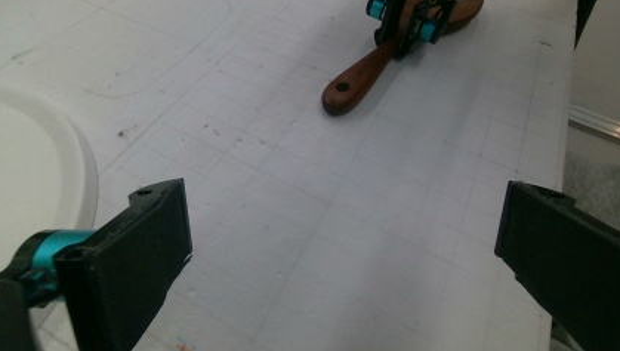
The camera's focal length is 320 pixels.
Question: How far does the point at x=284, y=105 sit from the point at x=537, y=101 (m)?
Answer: I get 0.189 m.

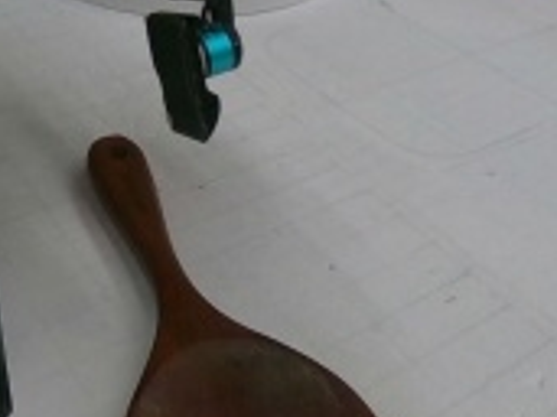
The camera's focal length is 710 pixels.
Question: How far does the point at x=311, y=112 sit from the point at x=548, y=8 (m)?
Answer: I get 0.206 m.

